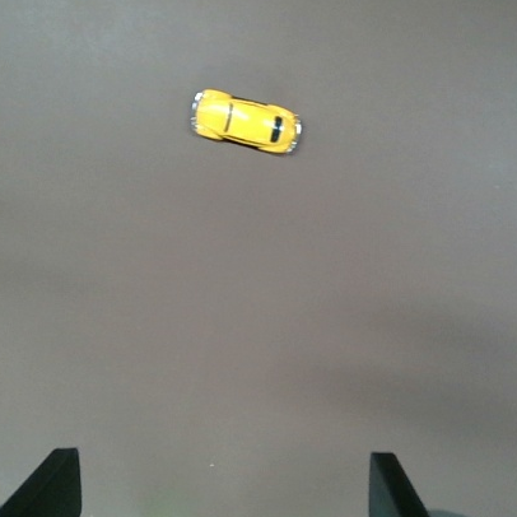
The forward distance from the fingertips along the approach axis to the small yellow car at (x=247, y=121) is 35.6 cm.
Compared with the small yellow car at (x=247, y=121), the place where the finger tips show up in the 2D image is lower.
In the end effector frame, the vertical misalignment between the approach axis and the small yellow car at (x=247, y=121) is 18.3 cm up.
